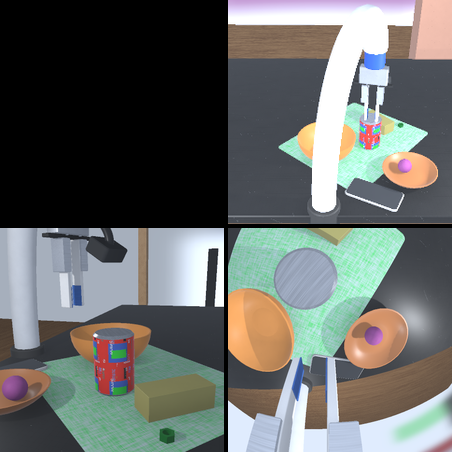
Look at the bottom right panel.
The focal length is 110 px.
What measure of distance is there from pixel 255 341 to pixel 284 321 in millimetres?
110

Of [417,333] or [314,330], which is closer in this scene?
[314,330]

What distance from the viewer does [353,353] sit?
11.25 inches

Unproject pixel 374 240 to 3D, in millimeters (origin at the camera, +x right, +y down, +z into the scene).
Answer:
(77, -202, 163)

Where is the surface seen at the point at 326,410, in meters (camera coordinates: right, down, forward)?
(-0.289, 1.682, 2.329)

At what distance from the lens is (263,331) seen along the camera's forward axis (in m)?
0.239

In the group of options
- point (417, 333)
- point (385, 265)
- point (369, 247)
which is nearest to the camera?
point (369, 247)

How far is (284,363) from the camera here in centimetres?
21.3

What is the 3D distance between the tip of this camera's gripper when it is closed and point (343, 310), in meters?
0.160

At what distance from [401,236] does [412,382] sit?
8.941ft

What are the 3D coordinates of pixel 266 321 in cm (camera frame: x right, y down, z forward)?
(-17.4, -4.3, 22.8)

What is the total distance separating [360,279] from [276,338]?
238mm

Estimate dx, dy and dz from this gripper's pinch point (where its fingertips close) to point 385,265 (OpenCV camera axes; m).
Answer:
(0.126, -0.181, 0.082)

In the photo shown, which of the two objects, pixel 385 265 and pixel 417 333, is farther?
pixel 417 333

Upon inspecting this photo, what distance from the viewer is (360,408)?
2412mm

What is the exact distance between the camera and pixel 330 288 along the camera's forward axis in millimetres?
114

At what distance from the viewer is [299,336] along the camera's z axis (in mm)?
263

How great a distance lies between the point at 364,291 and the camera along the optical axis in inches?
8.75

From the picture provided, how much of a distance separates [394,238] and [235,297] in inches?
14.00

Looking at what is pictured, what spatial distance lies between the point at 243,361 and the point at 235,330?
8.1 cm

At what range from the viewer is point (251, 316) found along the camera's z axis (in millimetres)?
214

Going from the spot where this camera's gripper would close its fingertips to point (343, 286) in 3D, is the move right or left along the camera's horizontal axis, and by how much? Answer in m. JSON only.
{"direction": "right", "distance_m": 0.036}

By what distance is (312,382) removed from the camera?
1.181ft

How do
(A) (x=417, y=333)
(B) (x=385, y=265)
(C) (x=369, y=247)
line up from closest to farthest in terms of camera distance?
(C) (x=369, y=247) < (B) (x=385, y=265) < (A) (x=417, y=333)

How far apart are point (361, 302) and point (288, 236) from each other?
0.213m
